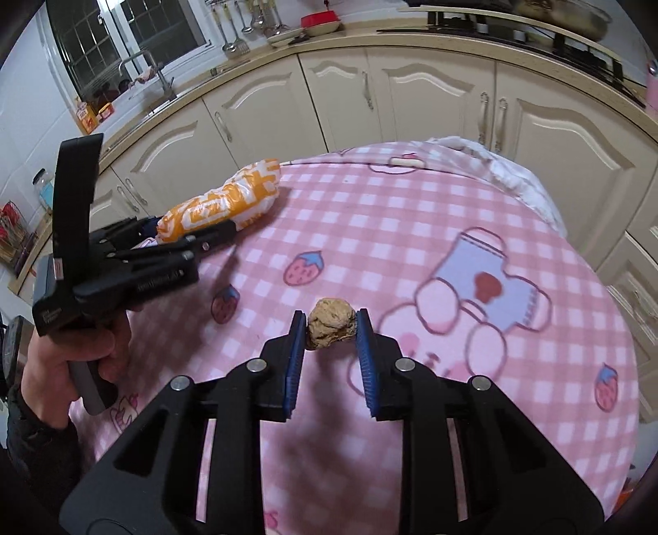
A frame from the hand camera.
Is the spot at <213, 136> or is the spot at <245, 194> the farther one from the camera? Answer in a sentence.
The more distant is the spot at <213, 136>.
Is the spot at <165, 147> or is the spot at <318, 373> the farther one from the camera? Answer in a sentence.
The more distant is the spot at <165, 147>.
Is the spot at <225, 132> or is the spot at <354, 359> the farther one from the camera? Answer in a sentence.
The more distant is the spot at <225, 132>.
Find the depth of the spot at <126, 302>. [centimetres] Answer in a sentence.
I'd estimate 10.5cm.
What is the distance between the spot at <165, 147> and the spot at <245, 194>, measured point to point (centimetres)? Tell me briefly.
Best guess: 85.6cm.
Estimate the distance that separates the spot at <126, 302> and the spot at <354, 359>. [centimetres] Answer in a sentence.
I get 13.3cm.
